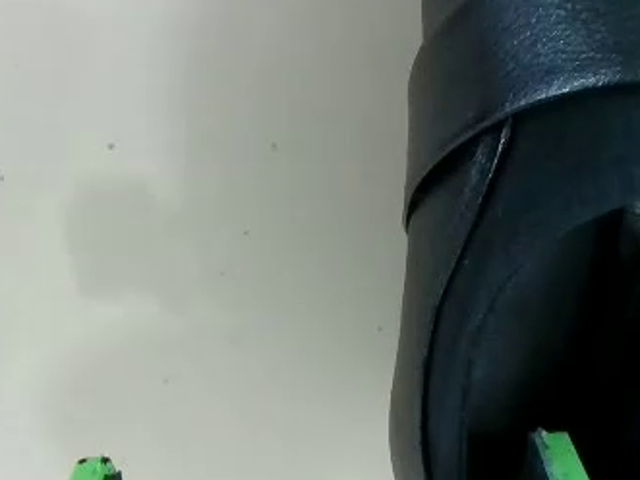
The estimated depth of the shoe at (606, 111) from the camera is 8.5 centimetres.
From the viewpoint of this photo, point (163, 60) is 18.3 centimetres away.
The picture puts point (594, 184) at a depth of 8.5 centimetres.
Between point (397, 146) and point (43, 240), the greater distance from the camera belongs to point (43, 240).
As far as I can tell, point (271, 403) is 21.9 centimetres from the camera.
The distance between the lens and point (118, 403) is 23.0 centimetres.
